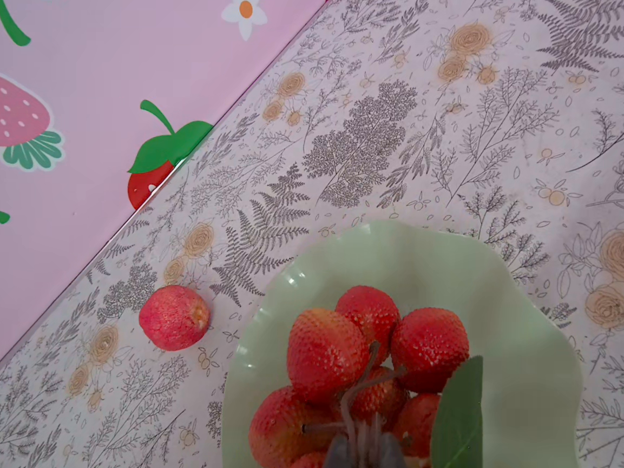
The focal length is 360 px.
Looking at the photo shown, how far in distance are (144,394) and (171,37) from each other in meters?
0.365

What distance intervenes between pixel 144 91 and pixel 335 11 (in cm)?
25.9

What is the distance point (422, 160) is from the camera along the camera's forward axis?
0.337 m

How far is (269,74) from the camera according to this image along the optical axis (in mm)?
509

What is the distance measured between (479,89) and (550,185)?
12.0cm

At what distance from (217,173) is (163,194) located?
8.7cm

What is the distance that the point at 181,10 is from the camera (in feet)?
1.458

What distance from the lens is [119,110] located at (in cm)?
45.8

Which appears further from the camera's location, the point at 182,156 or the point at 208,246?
the point at 182,156

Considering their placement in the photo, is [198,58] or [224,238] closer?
[224,238]

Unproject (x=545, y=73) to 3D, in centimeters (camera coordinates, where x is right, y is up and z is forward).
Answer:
(21.5, 13.8, 30.9)

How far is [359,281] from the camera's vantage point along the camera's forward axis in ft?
0.921

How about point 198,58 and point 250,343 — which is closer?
point 250,343

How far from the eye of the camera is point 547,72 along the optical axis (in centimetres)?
30.9

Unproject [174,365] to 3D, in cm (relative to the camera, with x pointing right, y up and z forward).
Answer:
(-13.2, -12.3, 38.5)

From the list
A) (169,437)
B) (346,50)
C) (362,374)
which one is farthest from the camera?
(346,50)

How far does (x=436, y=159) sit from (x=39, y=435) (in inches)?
19.63

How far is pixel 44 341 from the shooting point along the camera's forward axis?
0.502 metres

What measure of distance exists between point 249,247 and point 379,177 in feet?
0.503

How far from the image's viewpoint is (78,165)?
463 mm

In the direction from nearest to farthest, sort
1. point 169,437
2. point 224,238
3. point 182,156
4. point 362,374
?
point 362,374, point 169,437, point 224,238, point 182,156

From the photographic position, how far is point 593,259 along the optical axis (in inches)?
9.21

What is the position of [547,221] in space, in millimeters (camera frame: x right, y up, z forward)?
(184, 9, 260)
